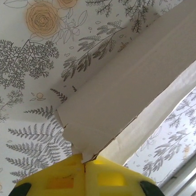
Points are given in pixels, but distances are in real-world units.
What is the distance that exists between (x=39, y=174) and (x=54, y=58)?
0.168m

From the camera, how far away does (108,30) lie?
0.231m

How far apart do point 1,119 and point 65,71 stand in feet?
0.322

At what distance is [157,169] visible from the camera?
292 millimetres

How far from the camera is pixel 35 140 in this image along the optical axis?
0.218m

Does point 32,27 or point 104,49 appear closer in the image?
point 32,27

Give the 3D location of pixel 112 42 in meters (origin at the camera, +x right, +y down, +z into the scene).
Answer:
(0.019, -0.074, 0.235)

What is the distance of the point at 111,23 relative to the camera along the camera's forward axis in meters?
0.232

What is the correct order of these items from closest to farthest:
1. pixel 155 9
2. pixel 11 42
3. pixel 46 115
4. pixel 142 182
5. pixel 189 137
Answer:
1. pixel 142 182
2. pixel 11 42
3. pixel 46 115
4. pixel 155 9
5. pixel 189 137

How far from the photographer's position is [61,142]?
0.754 feet

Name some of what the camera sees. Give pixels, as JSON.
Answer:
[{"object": "paper box", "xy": [125, 98]}]

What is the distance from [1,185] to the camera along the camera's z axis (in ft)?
0.692

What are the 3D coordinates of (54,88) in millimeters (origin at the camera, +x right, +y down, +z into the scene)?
(-56, -12, 218)

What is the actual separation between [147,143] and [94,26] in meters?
0.189

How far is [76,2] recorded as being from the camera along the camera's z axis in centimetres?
21.3

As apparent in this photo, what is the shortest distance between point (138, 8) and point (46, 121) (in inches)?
7.68

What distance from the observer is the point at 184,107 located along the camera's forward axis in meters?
0.292

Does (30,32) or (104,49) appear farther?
(104,49)
